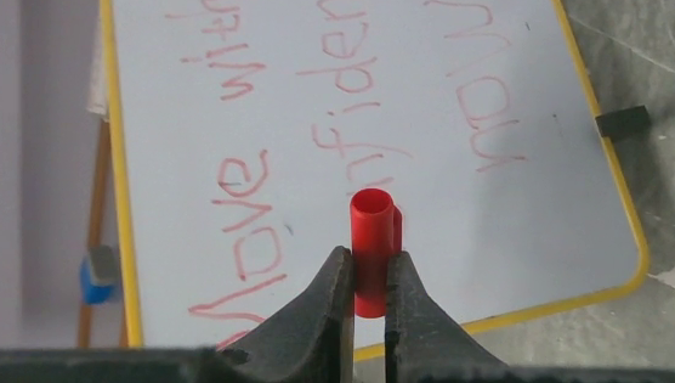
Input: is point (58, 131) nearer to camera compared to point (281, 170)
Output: nope
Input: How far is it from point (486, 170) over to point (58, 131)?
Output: ~50.9 centimeters
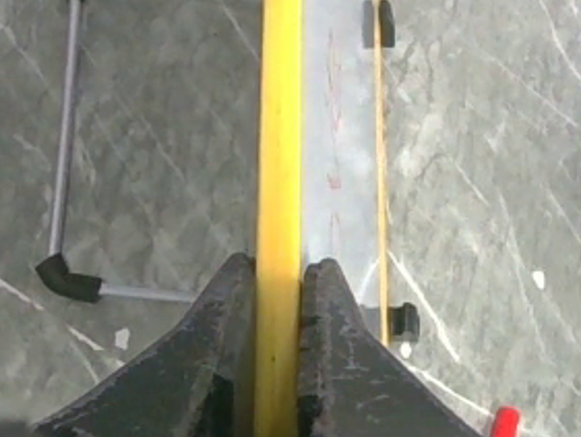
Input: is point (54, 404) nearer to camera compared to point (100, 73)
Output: yep
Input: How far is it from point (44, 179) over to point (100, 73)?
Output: ~5.8 centimeters
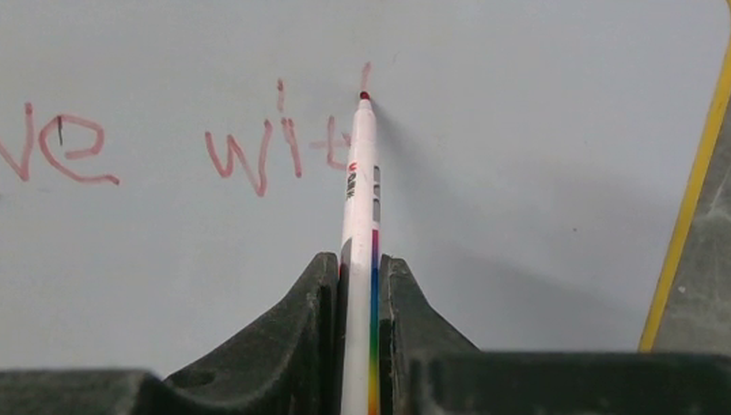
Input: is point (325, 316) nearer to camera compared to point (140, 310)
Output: yep
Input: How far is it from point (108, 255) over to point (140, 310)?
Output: ~2.9 centimeters
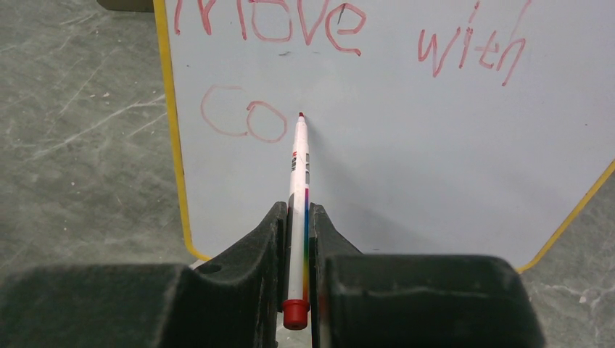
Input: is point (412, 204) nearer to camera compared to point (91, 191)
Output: yep
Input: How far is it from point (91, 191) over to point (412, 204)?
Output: ~30.8 centimeters
